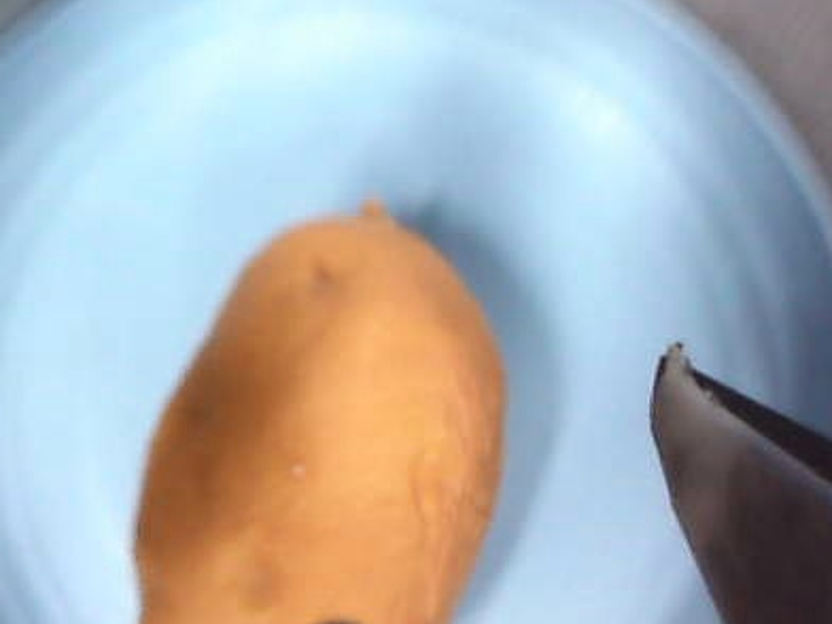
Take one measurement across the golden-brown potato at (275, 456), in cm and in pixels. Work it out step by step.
True size ≈ 5.9 cm
Endpoints: (149, 456), (501, 456)
Size in pixels = 501 - 149 = 352 px
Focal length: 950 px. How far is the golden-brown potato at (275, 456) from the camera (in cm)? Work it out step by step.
Depth = focal length · true size / size in pixels = 950 · 5.9 / 352 = 15.9 cm
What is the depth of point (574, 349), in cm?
20.1
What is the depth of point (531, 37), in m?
0.211
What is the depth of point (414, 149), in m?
0.215
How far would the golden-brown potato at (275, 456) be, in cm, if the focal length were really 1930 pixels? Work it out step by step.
Depth = focal length · true size / size in pixels = 1930 · 5.9 / 352 = 32.3 cm
